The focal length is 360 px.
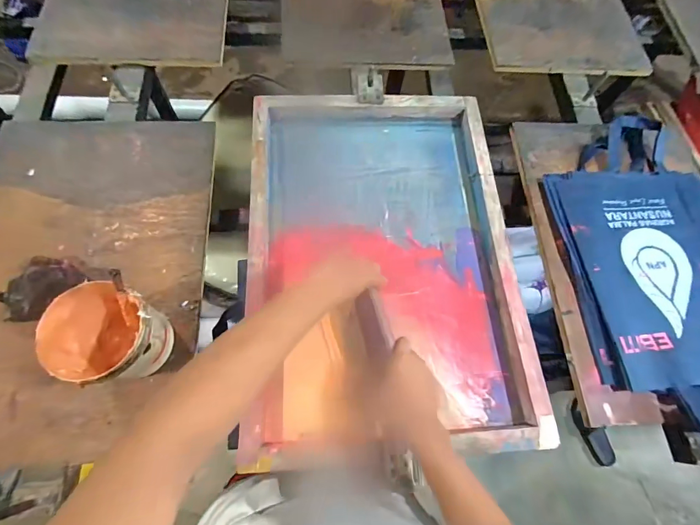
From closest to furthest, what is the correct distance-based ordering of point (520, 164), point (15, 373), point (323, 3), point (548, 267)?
point (15, 373) < point (548, 267) < point (520, 164) < point (323, 3)

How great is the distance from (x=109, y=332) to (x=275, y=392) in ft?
0.91

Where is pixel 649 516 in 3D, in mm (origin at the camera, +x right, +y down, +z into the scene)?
(1109, 940, 1333)

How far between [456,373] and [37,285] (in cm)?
65.6

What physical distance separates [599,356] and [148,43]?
4.079 ft

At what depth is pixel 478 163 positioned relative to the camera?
2.281ft

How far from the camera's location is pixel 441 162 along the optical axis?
0.73 m

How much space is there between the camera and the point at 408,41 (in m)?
0.88

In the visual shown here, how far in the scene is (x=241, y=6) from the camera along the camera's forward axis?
6.461ft

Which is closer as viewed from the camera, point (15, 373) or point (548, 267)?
point (15, 373)

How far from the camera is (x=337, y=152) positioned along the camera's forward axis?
28.66 inches

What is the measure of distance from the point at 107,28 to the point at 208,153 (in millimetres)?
454

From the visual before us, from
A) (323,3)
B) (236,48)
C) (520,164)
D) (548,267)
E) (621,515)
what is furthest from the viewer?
(236,48)

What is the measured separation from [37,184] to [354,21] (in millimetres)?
778

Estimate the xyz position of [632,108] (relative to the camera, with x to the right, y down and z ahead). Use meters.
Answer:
(1.431, -0.783, 1.827)

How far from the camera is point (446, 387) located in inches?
22.48

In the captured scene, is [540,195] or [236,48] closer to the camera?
[540,195]

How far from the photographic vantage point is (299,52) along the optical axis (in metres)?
0.94

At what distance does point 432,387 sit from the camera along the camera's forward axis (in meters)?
0.45

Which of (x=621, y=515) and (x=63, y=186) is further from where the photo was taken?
(x=621, y=515)

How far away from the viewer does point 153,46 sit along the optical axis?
820mm

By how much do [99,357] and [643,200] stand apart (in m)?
1.02

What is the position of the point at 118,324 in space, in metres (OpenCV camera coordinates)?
(-0.368, 0.099, 0.573)
